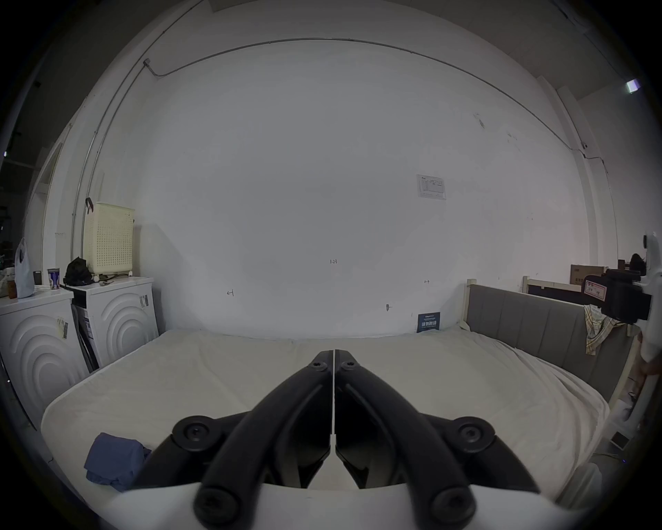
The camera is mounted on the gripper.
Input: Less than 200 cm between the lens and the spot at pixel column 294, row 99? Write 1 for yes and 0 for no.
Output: 1
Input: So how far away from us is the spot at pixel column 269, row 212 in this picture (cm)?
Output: 111.5 cm
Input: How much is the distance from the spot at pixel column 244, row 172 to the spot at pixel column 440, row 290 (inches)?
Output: 59.3 in
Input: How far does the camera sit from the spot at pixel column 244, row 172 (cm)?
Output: 109.3 cm
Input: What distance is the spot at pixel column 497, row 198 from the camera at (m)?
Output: 1.200 m
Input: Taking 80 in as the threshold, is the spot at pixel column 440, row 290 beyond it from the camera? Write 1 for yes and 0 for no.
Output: 0
